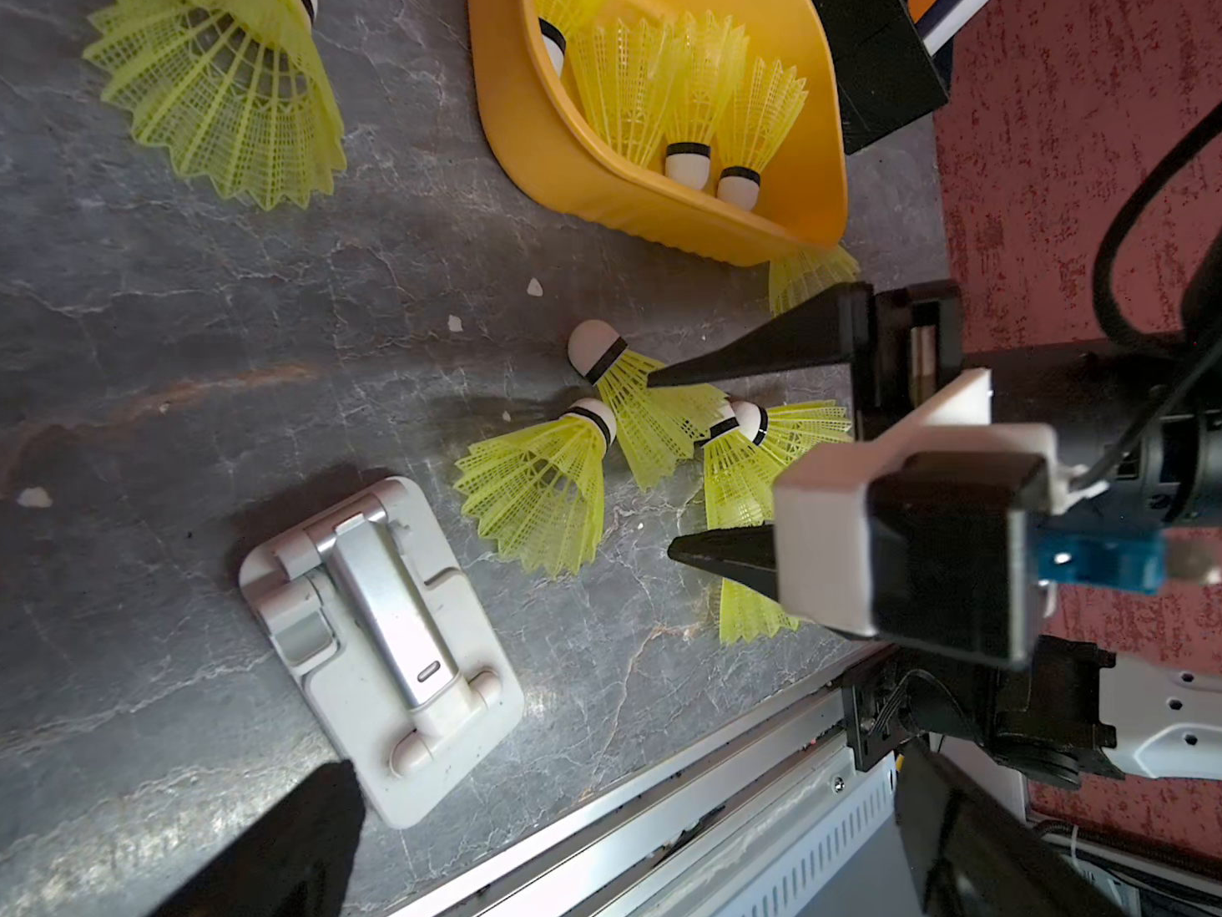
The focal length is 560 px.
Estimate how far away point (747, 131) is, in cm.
35.3
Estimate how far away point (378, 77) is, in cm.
23.3
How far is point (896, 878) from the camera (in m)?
0.46
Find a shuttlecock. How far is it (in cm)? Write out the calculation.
Location: (529, 482)
Endpoints: (461, 473), (603, 492)
Size in the image = sqrt((603 - 461)^2 + (492 - 473)^2) = 143 px
Physical size ≈ 6.2 cm
Distance from the camera = focal length * physical size / size in the image = 560 * 6.2 / 143 = 24.3 cm
